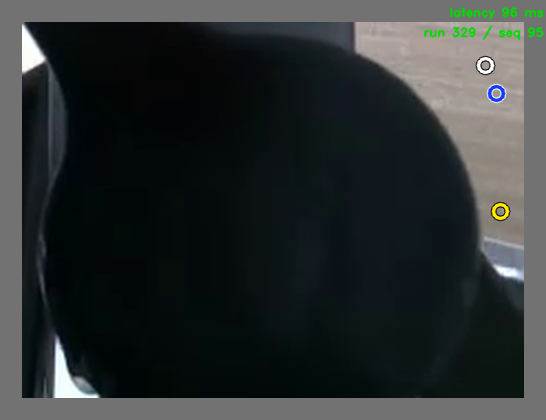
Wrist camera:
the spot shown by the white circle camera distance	34 centimetres.
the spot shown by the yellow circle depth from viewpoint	35 centimetres.
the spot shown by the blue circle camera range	34 centimetres.
